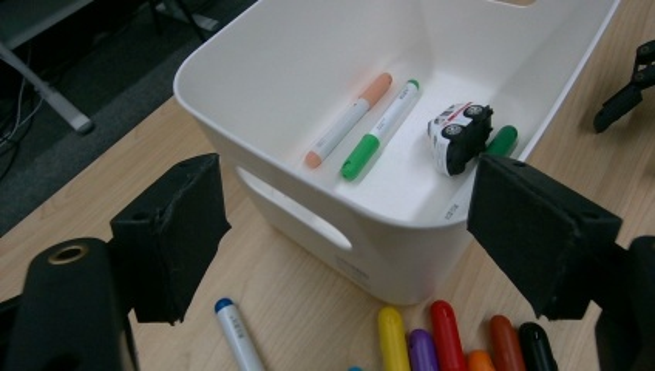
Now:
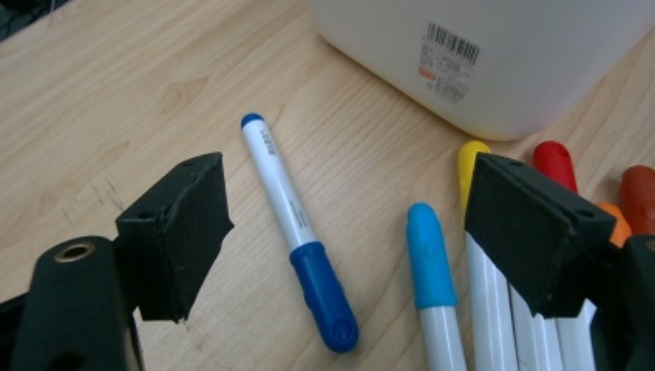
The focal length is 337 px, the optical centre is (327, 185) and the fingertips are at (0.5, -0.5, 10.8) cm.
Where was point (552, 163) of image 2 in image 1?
[442, 320]
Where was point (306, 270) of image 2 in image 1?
out of view
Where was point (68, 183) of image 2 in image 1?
out of view
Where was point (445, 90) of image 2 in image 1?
[357, 272]
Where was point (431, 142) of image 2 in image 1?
[359, 305]
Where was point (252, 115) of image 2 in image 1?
[224, 300]
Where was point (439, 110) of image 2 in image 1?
[358, 282]
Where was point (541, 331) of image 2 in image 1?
out of view
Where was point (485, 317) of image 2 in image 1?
out of view
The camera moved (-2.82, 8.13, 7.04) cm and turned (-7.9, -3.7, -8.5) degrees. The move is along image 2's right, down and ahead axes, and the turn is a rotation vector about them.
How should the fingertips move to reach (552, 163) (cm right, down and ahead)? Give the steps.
Match in image 1: (442, 320)
Lens distortion: small
Corrected for the turn = (442, 320) rotated by (7.9, 3.7, 8.5) degrees = (443, 287)
Disparity in y = 287 − 163 = 124 px
Pixels from centre = 287 − 185 = 102 px
Depth = (focal length × move down − pixels from centre × move ahead) ÷ disparity = (337 × 8.13 − 102 × 7.04) ÷ 124 = (2739.81 − 718.08) ÷ 124 = 2021.73 ÷ 124 = 16.3 cm
Right of the camera = (x − centre x) × depth ÷ focal length = (552 − 327) × 16.3 ÷ 337 = 10.9 cm
Down from the camera = (y − centre y) × depth ÷ focal length = (163 − 185) × 16.3 ÷ 337 = -1.1 cm
Offset = (right, down, depth) − fingertips = (10.9, -1.1, 16.3) − (0.5, -0.5, 10.8) = (10.4, -0.6, 5.5) cm
Between the fingers? no
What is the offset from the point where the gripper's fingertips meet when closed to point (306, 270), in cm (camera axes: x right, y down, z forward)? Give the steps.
Match in image 1: out of view, so can't triangulate
Estimated depth ≈ 15.2 cm
Right of the camera = (x − centre x) × depth ÷ focal length = (306 − 327) × 15.2 ÷ 337 = -0.9 cm
Down from the camera = (y − centre y) × depth ÷ focal length = (270 − 185) × 15.2 ÷ 337 = 3.8 cm
Offset = (right, down, depth) − fingertips = (-0.9, 3.8, 15.2) − (0.5, -0.5, 10.8) = (-1.4, 4.3, 4.4) cm
Between the fingers? no
